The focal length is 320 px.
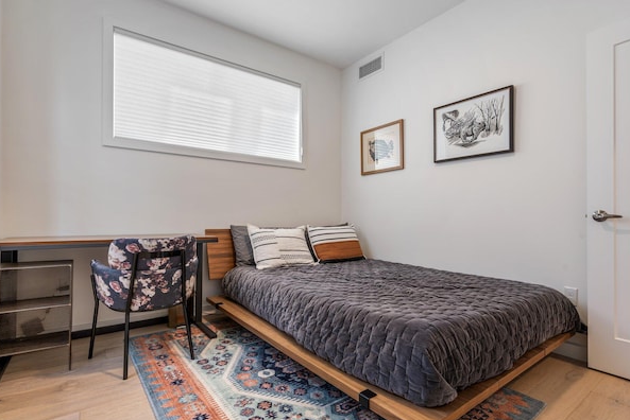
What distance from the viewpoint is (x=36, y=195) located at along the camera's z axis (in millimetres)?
2228

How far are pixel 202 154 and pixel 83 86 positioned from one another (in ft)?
3.25

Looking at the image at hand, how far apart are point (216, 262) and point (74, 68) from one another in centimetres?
186

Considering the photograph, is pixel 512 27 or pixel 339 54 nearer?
pixel 512 27

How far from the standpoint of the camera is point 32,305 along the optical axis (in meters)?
1.83

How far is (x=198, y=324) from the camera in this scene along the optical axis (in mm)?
2572

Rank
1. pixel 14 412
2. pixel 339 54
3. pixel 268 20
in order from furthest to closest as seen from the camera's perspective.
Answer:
pixel 339 54
pixel 268 20
pixel 14 412

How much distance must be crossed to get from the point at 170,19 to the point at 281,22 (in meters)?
0.98

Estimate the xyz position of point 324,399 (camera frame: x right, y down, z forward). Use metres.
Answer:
(0.05, 0.95, 1.61)

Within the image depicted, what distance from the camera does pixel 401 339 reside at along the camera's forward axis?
1.27m

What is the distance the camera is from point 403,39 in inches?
126

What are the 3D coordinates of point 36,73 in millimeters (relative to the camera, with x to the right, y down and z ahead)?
(-1981, -970, 2240)

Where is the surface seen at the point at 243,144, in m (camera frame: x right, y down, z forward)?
(-0.72, -0.66, 3.22)

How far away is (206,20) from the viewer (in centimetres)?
297

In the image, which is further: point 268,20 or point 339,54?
point 339,54

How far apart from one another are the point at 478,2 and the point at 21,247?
3.62 metres

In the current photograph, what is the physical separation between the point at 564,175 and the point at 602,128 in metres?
0.34

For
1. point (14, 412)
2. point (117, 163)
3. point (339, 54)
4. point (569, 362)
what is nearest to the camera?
point (14, 412)

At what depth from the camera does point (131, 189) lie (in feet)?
8.44

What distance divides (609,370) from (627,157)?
1238 mm

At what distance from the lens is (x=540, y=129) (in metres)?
2.27

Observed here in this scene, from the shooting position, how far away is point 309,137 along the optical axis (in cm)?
369
